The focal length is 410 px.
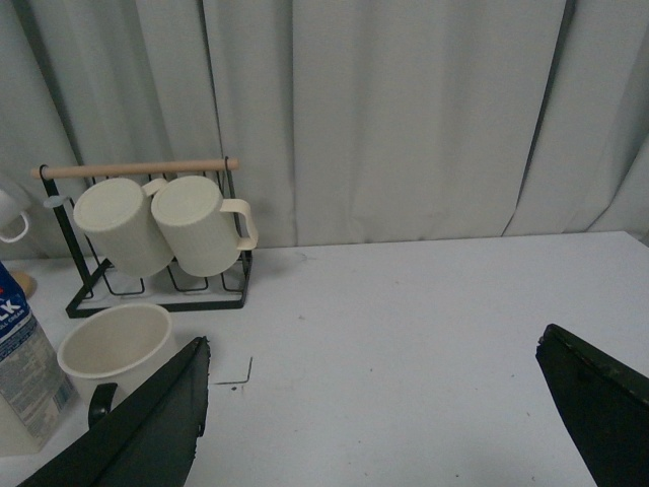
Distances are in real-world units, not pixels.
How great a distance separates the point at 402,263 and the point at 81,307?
1.491ft

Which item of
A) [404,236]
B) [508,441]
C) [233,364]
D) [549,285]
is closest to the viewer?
[508,441]

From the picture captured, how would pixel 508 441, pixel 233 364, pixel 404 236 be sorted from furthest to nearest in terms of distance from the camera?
pixel 404 236, pixel 233 364, pixel 508 441

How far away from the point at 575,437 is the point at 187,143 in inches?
20.70

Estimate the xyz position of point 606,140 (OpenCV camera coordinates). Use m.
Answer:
(0.400, -0.153, 0.568)

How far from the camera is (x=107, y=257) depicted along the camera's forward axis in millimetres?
468

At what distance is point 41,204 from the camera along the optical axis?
1.886ft

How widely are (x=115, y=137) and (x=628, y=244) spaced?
31.30 inches

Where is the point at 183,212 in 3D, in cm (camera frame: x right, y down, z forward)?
(-15.1, -3.8, 42.9)

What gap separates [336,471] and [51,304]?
447mm

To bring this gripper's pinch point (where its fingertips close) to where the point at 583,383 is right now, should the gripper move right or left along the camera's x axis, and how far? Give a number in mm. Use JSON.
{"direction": "right", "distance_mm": 46}

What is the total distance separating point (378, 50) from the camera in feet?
1.57

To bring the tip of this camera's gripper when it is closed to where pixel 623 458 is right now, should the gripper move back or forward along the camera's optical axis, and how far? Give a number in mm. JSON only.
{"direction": "back", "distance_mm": 25}

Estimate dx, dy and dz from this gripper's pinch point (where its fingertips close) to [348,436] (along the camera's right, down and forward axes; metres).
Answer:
(0.013, 0.151, 0.269)

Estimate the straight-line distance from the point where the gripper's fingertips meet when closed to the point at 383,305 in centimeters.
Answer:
44.0

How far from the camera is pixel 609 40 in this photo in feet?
1.57

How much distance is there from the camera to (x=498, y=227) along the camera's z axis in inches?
25.99

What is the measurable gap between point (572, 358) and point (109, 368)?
1.362ft

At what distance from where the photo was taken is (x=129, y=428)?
69 mm

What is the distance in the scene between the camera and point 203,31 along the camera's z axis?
448mm

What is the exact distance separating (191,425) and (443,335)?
0.44 m

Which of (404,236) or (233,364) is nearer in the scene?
(233,364)

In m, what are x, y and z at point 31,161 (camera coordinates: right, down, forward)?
(-0.391, -0.116, 0.534)

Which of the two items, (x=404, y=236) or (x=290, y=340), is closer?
(x=290, y=340)

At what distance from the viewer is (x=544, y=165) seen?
585 millimetres

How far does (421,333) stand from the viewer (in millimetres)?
487

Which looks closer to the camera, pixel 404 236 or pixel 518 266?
pixel 518 266
